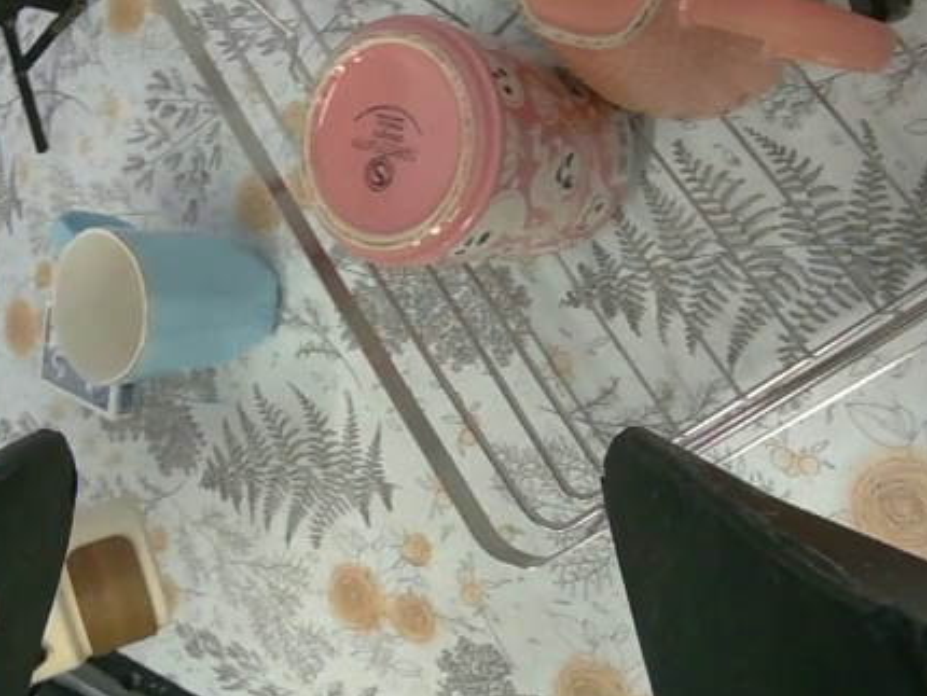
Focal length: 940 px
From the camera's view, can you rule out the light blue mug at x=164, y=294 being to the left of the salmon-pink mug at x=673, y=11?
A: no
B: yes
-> A
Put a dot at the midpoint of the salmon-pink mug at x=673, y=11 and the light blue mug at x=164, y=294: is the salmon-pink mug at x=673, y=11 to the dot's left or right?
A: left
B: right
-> B
